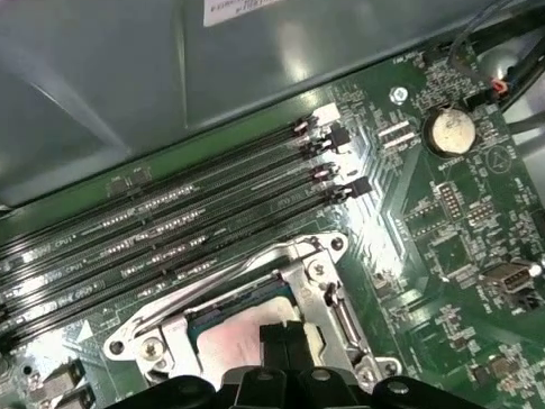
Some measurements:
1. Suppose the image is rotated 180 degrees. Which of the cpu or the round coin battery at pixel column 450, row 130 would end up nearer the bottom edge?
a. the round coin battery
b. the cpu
a
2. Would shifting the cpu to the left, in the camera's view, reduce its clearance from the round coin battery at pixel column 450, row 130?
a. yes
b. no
b
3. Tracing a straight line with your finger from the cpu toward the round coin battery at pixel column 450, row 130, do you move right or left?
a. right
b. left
a
